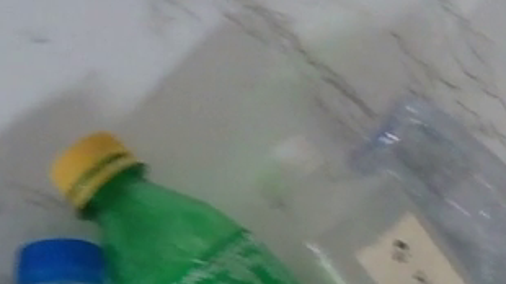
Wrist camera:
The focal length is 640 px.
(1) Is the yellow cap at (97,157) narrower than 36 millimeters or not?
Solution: yes
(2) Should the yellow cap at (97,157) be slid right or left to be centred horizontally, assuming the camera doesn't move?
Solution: right
